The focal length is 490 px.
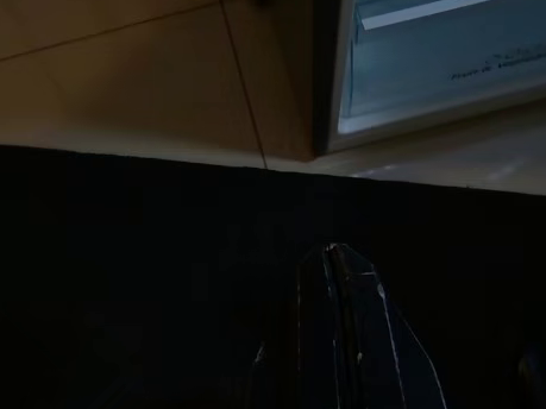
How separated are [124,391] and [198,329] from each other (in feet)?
0.412

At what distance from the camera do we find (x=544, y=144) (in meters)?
0.717

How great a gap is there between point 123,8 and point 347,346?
0.894 meters

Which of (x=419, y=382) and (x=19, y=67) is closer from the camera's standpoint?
(x=419, y=382)

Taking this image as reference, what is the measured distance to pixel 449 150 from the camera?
71.9 centimetres

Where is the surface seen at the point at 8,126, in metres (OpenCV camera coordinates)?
(-0.434, -0.129, 0.826)

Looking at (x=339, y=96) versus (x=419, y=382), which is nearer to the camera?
(x=419, y=382)

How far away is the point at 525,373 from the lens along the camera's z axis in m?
0.605

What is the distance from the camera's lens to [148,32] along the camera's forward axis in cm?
83.2

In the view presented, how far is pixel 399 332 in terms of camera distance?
0.245ft

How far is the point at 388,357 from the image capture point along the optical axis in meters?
0.069

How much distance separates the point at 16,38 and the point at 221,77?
0.371 metres

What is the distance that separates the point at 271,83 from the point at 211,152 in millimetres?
147

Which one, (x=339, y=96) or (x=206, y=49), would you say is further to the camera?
(x=206, y=49)

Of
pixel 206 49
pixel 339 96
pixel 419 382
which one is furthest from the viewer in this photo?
pixel 206 49

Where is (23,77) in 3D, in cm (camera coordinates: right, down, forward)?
(-41.9, -21.3, 84.0)

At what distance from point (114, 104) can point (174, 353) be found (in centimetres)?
41.3

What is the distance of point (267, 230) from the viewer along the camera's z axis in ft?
2.339

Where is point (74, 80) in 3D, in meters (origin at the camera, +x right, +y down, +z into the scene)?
(-0.330, -0.208, 0.830)

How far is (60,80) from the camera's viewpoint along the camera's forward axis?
0.832m

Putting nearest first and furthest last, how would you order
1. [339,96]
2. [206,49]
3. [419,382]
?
[419,382] < [339,96] < [206,49]

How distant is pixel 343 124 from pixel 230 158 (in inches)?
8.01

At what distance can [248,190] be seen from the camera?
73.5 centimetres
